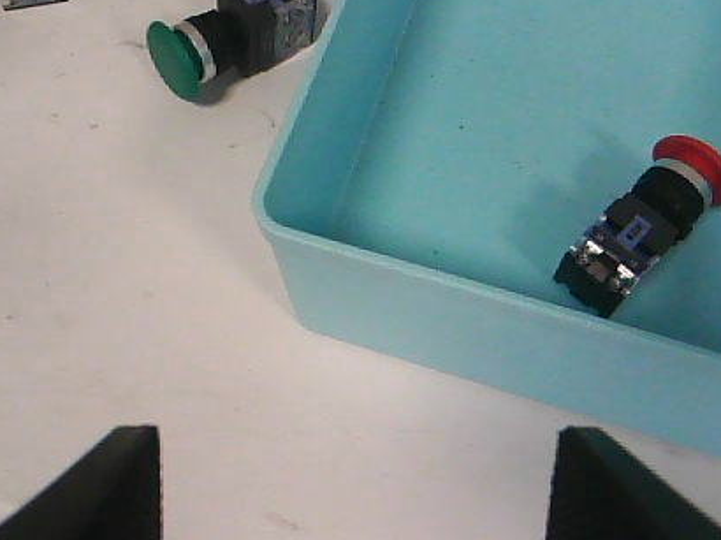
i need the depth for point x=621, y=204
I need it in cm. 35.8 cm
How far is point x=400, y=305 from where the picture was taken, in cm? 30.6 cm
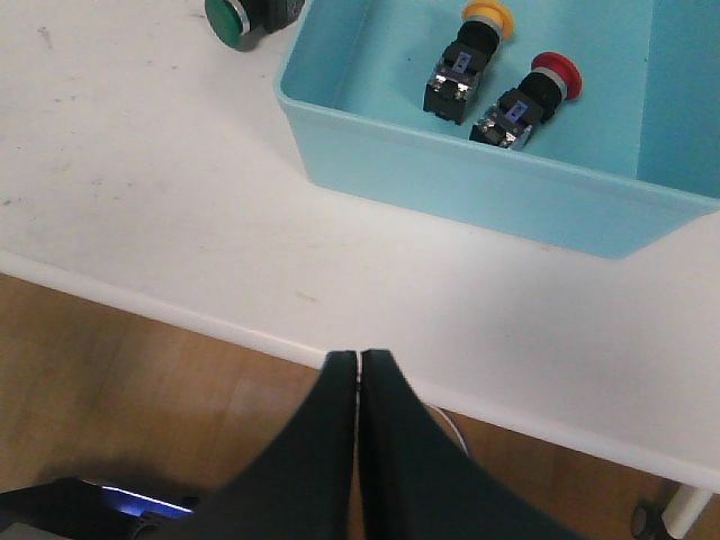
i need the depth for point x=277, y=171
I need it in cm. 38.7 cm
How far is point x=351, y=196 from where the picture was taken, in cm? 38.1 cm
